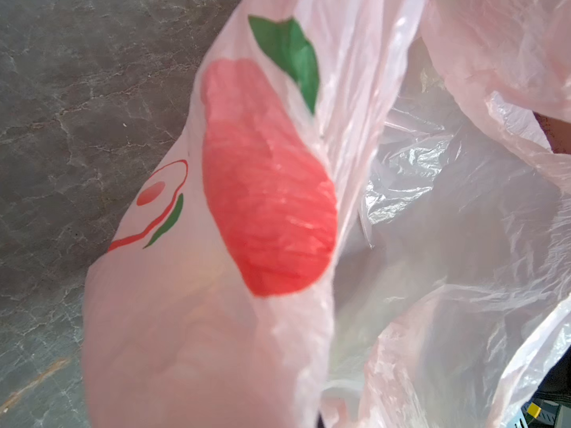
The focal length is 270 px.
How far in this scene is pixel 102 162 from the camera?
0.24 m

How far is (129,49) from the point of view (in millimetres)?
262

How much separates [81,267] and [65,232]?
31mm

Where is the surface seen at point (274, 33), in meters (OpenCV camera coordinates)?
(-0.002, -0.034, 0.054)

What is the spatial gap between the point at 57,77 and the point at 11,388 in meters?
0.24

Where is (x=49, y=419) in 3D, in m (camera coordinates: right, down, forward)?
(-0.179, 0.146, 0.206)

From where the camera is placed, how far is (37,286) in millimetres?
214

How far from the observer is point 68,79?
241 millimetres

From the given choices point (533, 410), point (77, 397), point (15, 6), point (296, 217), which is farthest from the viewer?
point (533, 410)

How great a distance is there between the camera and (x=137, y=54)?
263mm

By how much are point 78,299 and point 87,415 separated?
0.08 m

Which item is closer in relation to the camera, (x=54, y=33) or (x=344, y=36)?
(x=344, y=36)

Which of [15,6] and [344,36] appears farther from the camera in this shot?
[15,6]

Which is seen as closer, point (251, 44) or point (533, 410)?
point (251, 44)

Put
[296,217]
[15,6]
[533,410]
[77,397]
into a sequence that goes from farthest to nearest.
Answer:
[533,410], [15,6], [77,397], [296,217]

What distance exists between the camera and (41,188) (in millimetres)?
223

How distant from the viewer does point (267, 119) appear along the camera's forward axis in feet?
0.18

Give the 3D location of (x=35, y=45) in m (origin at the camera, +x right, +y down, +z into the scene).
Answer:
(-0.224, -0.141, 0.236)

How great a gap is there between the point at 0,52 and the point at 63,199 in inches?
5.14

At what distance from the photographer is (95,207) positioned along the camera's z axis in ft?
0.77

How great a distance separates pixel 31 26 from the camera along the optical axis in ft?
0.78

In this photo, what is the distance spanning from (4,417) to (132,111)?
24.6 cm

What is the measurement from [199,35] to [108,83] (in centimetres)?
10.5
